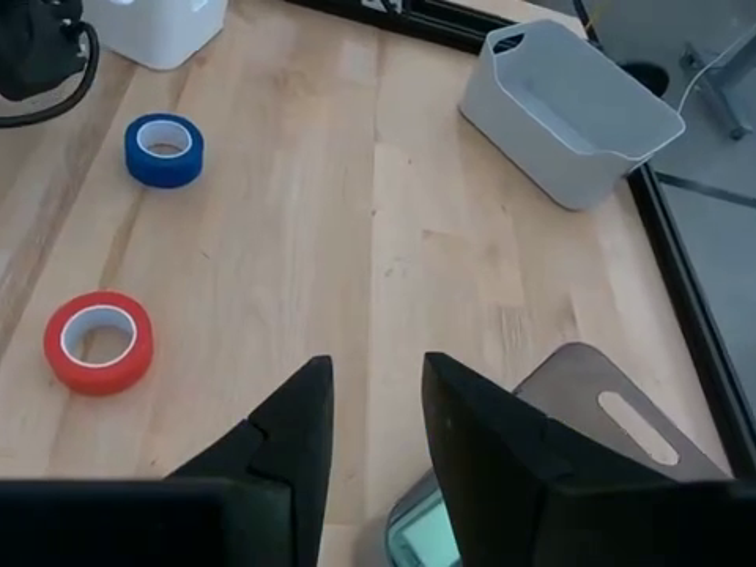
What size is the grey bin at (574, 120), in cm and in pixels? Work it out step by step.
True size ≈ 19.4 cm
Edges: (487, 37), (630, 170)
Size in the image = √((630 − 487)² + (170 − 37)²) = 195 px
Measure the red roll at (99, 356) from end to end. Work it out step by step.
True size ≈ 6.4 cm
Edges: (99, 292), (99, 396)
Size in the image = 396 − 292 = 104 px
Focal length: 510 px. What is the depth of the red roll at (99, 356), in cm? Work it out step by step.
Distance = focal length × true size / size in the image = 510 × 6.4 / 104 = 31.4 cm
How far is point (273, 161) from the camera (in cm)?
45.5
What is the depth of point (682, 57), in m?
2.808
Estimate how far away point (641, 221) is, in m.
0.540
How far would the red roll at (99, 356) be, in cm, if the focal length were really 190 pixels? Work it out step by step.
Distance = focal length × true size / size in the image = 190 × 6.4 / 104 = 11.7 cm
